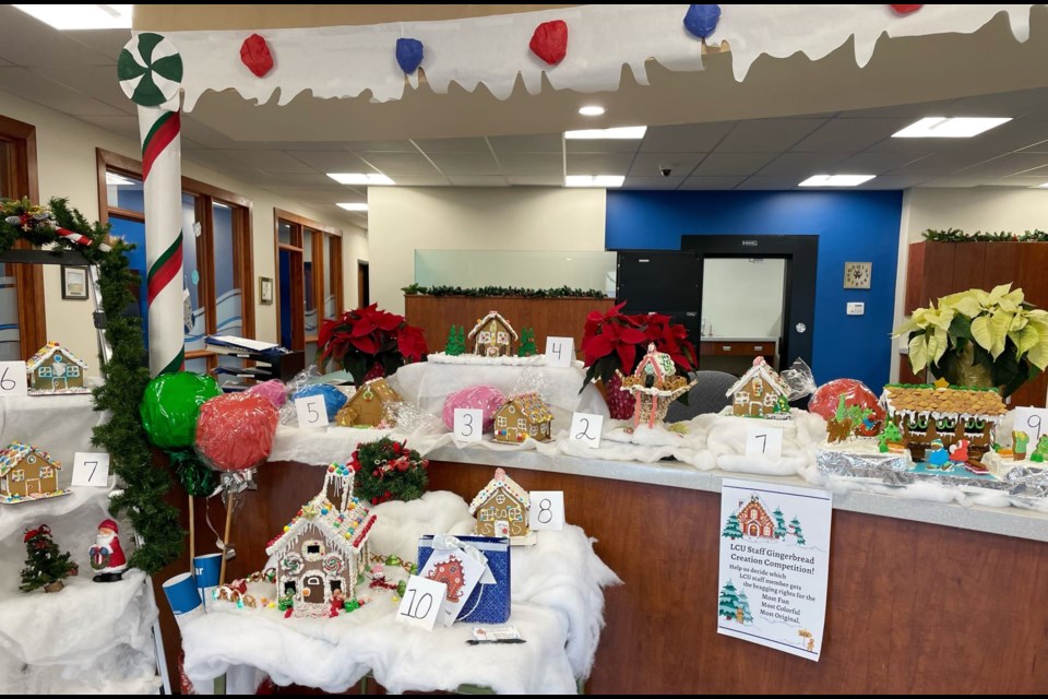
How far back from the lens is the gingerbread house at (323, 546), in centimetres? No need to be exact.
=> The camera is 149 cm from the gingerbread house at (323, 546).
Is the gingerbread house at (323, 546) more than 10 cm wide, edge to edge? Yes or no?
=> Yes.
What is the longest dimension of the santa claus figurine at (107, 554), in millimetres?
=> My estimate is 150 mm.
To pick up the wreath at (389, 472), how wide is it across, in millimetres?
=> Best guess: 199 mm.
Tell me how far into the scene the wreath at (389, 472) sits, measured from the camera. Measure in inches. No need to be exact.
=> It's 69 in away.
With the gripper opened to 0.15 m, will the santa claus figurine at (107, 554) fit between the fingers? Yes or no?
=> Yes.
